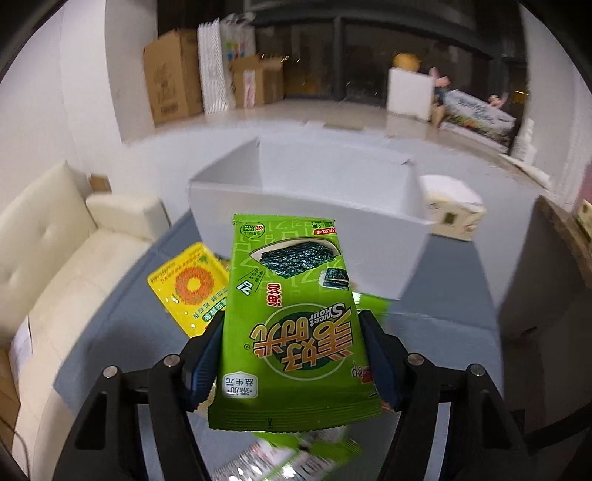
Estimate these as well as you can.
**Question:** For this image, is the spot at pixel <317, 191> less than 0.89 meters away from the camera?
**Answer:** Yes.

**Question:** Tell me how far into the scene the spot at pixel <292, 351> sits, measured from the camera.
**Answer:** The camera is 9.9 centimeters from the spot at pixel <292, 351>.

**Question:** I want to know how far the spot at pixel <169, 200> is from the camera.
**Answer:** The camera is 75.5 centimeters from the spot at pixel <169, 200>.

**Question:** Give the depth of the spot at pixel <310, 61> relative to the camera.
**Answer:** Maybe 72.8 centimeters.

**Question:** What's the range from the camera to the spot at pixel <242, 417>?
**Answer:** Depth: 7.5 centimeters.

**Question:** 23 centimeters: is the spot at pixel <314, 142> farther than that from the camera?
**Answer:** Yes.

